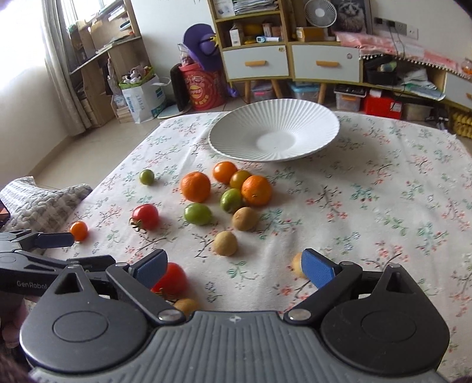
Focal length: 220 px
[request] Which way should the camera pan to bring the red tomato near [144, 217] to the middle of the frame: left or right?
[reply] Left
[request] If the camera swivels sideways, in which direction, left or right, does the red tomato near [144, 217] get centred before it is lost?
[reply] Left
